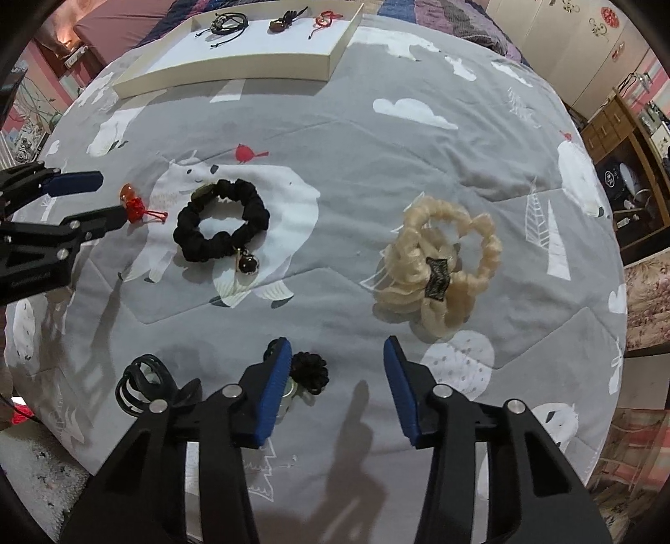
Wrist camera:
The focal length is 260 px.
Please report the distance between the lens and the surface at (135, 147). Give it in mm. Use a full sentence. Along the camera's viewing axis, the surface at (135, 147) is 187 millimeters out.
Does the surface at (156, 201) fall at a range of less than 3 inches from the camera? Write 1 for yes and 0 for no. 0
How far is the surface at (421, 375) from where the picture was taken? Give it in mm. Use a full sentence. The surface at (421, 375) lies at roughly 83 millimeters from the camera.
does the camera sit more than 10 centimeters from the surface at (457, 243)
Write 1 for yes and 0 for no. 1
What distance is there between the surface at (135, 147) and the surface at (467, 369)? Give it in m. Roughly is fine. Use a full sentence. Between the surface at (135, 147) and the surface at (467, 369), the distance is 0.36 meters.
